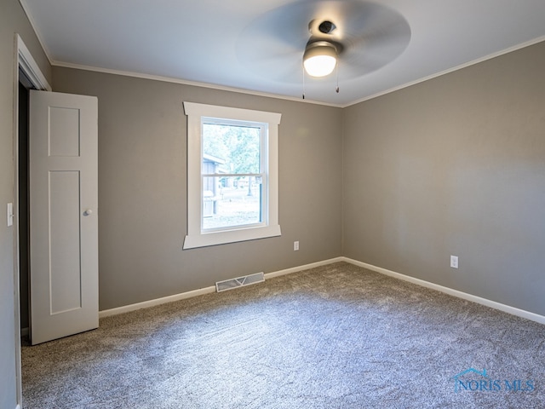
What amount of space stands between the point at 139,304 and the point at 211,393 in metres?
1.56

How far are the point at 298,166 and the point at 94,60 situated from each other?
98.6 inches

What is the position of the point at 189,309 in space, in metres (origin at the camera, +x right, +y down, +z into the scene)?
(-0.83, 1.06, 2.88)

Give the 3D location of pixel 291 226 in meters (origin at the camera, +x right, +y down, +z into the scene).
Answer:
(0.26, 0.30, 3.94)

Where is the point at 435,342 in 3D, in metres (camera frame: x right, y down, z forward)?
(1.27, 1.08, 2.23)

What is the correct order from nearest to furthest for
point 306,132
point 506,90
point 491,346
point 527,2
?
point 527,2 < point 491,346 < point 506,90 < point 306,132

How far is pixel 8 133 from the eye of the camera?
151 cm

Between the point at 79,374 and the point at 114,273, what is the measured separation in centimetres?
106

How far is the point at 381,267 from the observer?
390 centimetres

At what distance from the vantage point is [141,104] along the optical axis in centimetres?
289

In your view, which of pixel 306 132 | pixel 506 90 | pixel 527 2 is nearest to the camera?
pixel 527 2

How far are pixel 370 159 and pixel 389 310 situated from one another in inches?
80.1

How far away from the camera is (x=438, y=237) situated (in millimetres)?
3213

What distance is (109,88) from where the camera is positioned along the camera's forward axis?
9.02ft

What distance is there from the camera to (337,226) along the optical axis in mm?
4387

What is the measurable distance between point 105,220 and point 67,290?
27.2 inches

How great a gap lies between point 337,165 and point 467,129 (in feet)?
5.73

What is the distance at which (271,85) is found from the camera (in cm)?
330

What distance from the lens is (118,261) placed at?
9.36 feet

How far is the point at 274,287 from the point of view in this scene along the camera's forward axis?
11.3 ft

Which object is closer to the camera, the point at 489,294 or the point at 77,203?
the point at 77,203

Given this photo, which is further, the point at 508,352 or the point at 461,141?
the point at 461,141

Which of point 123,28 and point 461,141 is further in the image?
point 461,141
